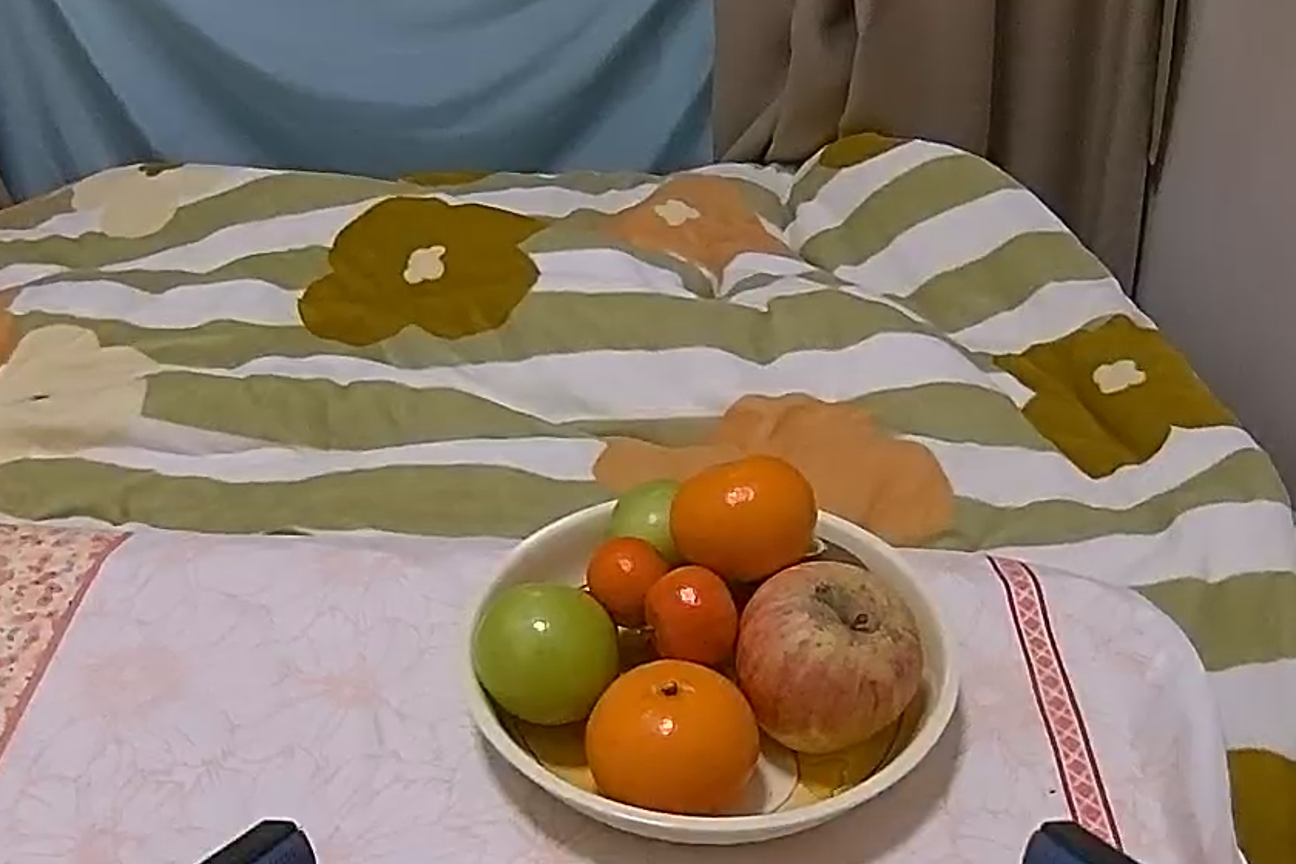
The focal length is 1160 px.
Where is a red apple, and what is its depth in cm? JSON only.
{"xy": [830, 656], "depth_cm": 40.5}
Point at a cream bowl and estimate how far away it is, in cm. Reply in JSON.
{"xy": [884, 779], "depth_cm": 39.8}
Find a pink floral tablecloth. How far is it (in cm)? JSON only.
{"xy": [367, 818], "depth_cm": 42.3}
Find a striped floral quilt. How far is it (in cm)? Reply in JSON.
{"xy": [414, 355], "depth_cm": 104.3}
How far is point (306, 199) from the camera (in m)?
1.245
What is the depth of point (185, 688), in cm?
47.6
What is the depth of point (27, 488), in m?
0.919
